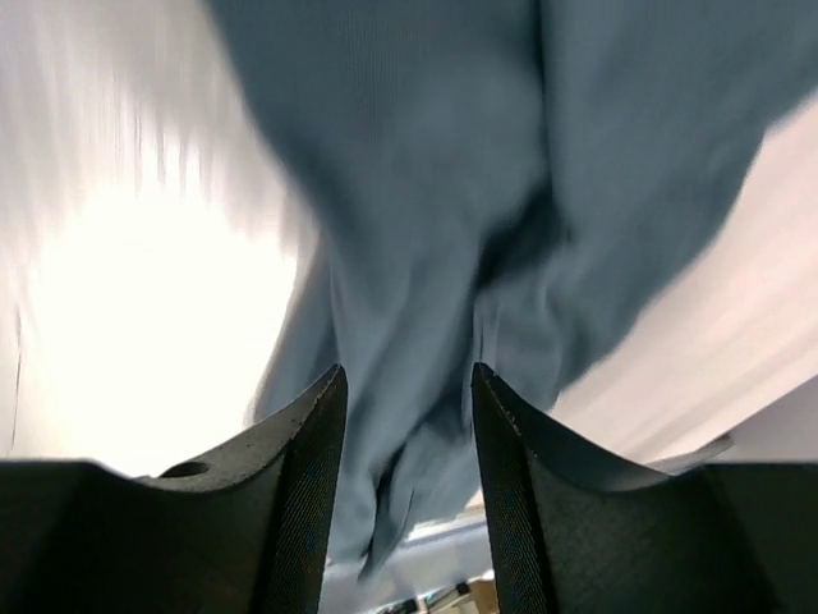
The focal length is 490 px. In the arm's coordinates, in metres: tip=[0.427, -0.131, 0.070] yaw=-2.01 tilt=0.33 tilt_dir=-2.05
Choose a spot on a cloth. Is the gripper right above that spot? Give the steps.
Cloth: at (513, 166)
Going straight down, the gripper lands at: (362, 265)
Gap right in the picture ≈ 0.056 m
Gap up in the picture ≈ 0.026 m
Picture right, in the arm's axes = (cos(yaw), sin(yaw)) = (cos(-2.01), sin(-2.01)) = (-0.425, -0.905)
Picture up, in the arm's axes = (-sin(yaw), cos(yaw)) = (0.905, -0.425)
Move = gap right × picture right + gap up × picture up = 0.056 × (-0.425, -0.905) + 0.026 × (0.905, -0.425) = (0.000, -0.062) m
Goal = tip + move = (0.427, -0.131) + (0.000, -0.062) = (0.427, -0.193) m
Length of the move = √(0.000² + (-0.062)²) = 0.062 m
Lined up (within 0.02 m)? 0.062 ≥ 0.02, so no
